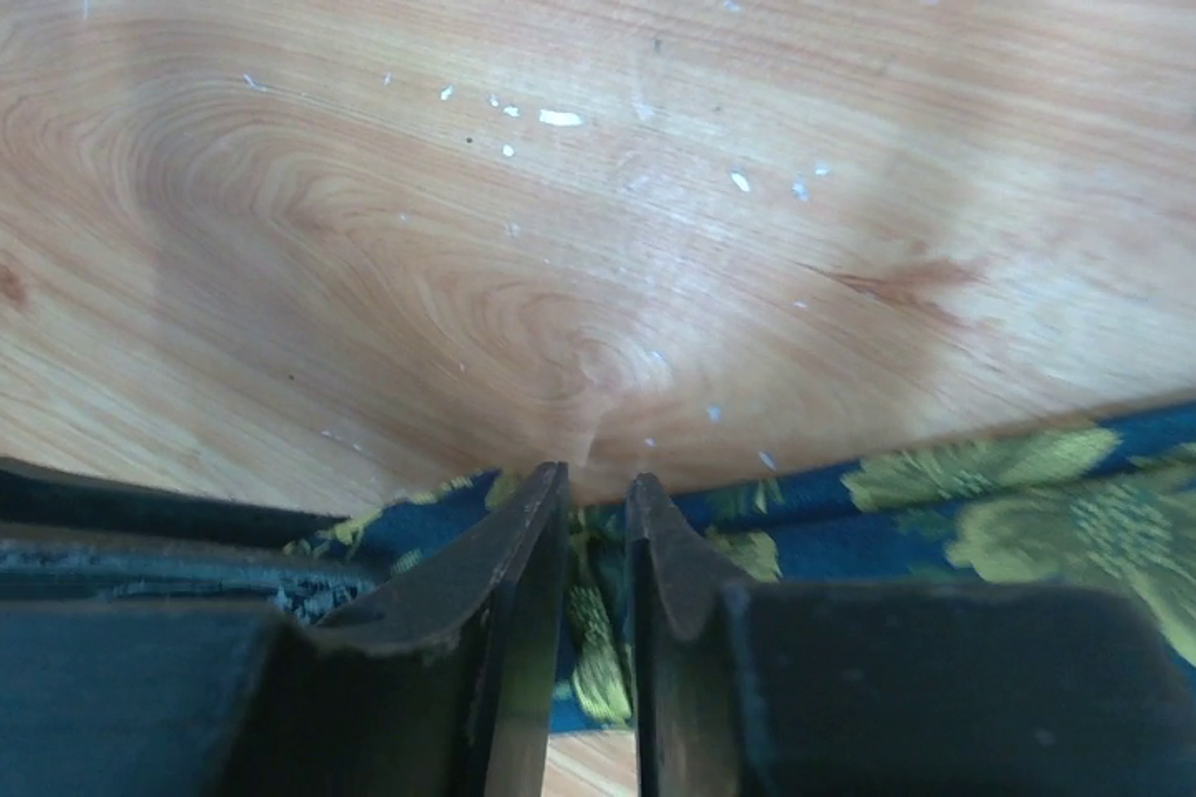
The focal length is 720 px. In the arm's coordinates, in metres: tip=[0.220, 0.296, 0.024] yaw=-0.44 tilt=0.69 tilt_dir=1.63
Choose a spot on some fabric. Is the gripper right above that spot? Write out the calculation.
Fabric: pixel (1160, 505)
Where the gripper would land: (613, 463)
Error right in the image ~ 0.100 m
Error up in the image ~ 0.007 m (measured in the arm's xy plane; from this camera angle, the point appears below the landing spot)
Image right, in the arm's axes = (cos(yaw), sin(yaw)) = (cos(-0.44), sin(-0.44)) = (0.905, -0.426)
Image up, in the arm's axes = (-sin(yaw), cos(yaw)) = (0.426, 0.905)
Move = error right * image right + error up * image up = 0.100 * (0.905, -0.426) + 0.007 * (0.426, 0.905) = (0.093, -0.036) m
Target = tip + move = (0.220, 0.296) + (0.093, -0.036) = (0.313, 0.260) m
Length of the move = sqrt(0.093**2 + (-0.036)**2) = 0.100 m
Lined up (within 0.02 m)? 0.100 >= 0.02, so no
